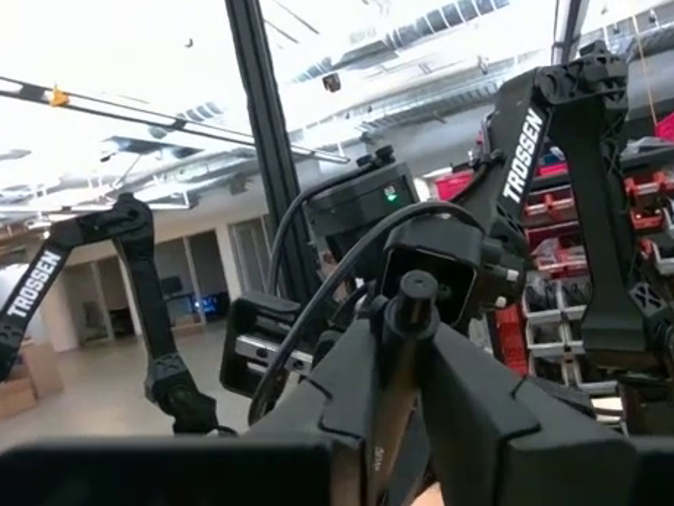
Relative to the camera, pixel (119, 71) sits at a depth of 3.70 meters.
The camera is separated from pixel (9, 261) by 5.48 meters.
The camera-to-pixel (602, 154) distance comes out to 0.45 meters.
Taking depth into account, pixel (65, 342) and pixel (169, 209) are 2.00 meters apart.
